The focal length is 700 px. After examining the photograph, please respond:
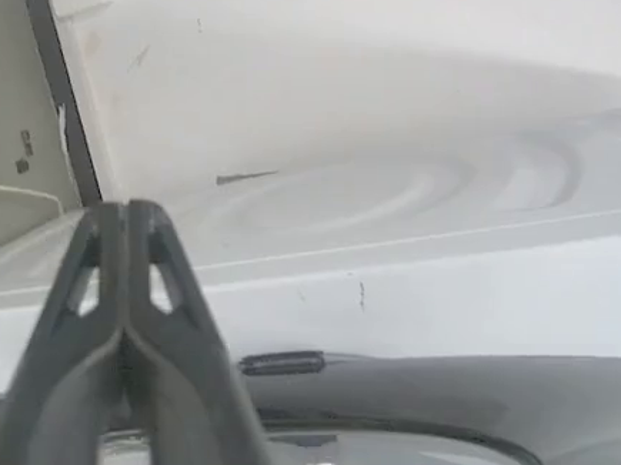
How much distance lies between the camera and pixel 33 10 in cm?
103.6

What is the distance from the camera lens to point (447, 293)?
52.5 centimetres

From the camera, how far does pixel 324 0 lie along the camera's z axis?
1.02 metres

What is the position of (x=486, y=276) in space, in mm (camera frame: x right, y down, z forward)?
(114, 29, 517)

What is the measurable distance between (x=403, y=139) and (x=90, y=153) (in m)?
0.49

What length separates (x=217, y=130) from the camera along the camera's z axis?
3.596ft

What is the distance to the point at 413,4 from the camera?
99.3 cm

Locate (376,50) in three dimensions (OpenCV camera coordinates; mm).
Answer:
(90, -255, 1018)

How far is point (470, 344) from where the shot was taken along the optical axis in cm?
52.8

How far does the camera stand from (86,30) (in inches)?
43.38

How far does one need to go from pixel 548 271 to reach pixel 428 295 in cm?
7.7

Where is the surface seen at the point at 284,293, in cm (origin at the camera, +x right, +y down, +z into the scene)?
(-2.1, 4.7, 55.0)

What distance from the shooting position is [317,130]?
1.06 m

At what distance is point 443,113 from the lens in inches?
40.08
